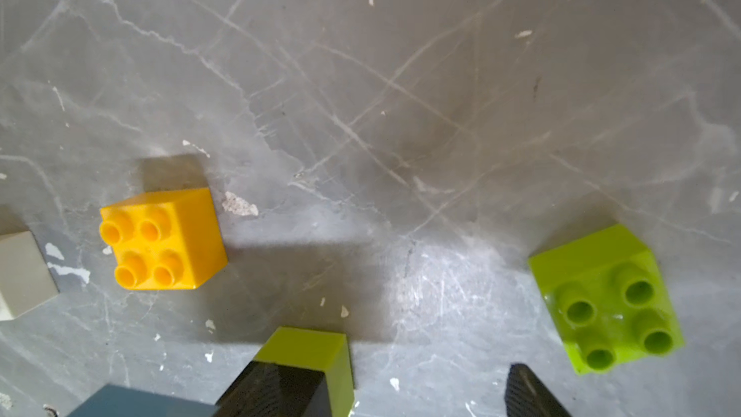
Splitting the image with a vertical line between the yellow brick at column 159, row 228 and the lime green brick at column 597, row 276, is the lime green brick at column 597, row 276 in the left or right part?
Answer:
Right
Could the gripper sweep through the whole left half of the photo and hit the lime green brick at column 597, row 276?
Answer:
No
